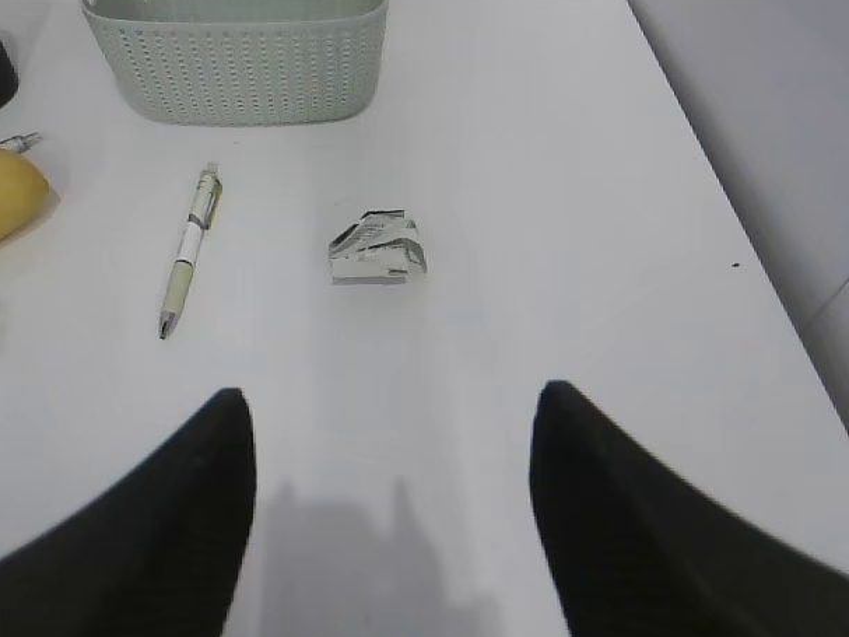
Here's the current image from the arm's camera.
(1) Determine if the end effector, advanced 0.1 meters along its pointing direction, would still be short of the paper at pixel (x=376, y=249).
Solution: Yes
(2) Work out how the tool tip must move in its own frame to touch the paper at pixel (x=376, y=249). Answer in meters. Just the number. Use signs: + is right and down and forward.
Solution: (-0.007, 0.081, 0.303)
